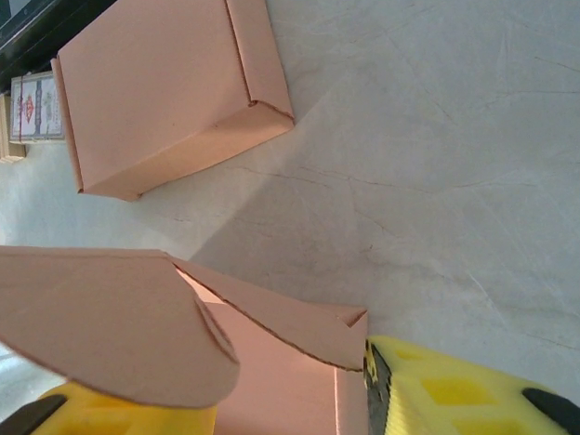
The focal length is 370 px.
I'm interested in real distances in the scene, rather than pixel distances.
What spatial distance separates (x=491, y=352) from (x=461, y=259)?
44mm

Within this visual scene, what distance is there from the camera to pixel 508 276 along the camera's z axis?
16.3 cm

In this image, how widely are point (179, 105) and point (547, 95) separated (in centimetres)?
17.6

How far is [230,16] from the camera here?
0.18 m

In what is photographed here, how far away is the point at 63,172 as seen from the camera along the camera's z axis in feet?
1.06

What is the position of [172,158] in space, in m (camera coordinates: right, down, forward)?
(-0.071, -0.036, 0.219)

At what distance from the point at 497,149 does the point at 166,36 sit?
181 millimetres

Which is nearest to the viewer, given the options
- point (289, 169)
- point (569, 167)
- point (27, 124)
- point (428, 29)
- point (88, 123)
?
point (569, 167)

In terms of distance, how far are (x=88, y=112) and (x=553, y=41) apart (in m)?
0.26

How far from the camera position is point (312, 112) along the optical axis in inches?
8.17

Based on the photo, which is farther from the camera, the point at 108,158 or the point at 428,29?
the point at 108,158

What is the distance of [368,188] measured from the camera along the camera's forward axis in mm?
193

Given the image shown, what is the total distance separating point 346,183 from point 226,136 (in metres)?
0.07

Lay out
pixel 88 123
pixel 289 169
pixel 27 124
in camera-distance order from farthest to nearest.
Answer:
pixel 27 124, pixel 88 123, pixel 289 169

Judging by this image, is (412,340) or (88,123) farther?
(88,123)

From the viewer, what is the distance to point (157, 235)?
0.879 feet

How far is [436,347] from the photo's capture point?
0.18 meters

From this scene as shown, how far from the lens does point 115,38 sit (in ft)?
0.73

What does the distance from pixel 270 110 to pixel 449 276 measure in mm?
121

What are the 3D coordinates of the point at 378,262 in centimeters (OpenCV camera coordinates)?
(4.6, 2.3, 19.1)

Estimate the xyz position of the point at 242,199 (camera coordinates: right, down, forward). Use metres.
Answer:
(-0.030, -0.012, 0.231)

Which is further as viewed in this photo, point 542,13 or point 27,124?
point 27,124

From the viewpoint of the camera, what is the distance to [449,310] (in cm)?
17.5
